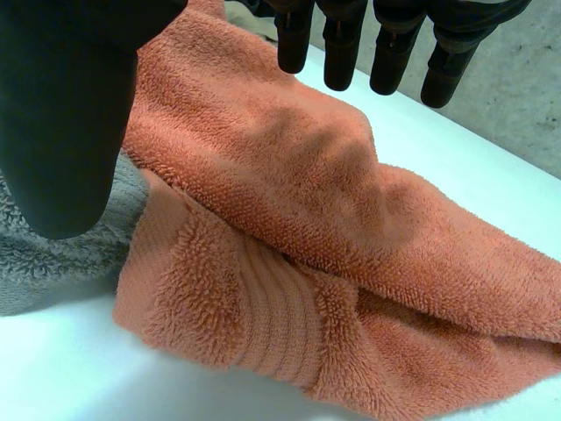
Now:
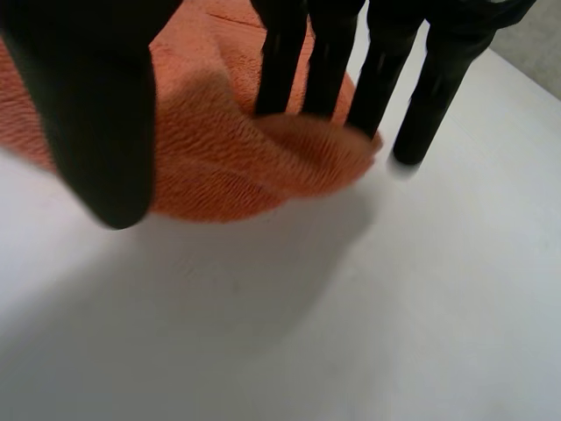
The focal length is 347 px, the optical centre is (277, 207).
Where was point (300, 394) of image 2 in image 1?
out of view
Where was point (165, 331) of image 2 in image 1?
out of view
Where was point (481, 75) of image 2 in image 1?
[543, 193]
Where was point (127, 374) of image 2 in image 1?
out of view
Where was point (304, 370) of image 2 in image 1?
out of view
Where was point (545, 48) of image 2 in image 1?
out of view
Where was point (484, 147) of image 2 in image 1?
out of view
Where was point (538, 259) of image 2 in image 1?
out of view
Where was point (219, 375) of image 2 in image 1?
out of view
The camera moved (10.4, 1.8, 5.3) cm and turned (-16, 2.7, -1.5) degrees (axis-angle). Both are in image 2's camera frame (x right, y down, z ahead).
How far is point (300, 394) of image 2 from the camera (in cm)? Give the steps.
In image 1: out of view, so can't triangulate
Depth by eye ≈ 12.5 cm
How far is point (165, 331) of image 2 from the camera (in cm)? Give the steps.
In image 1: out of view, so can't triangulate
Depth by eye ≈ 11.8 cm
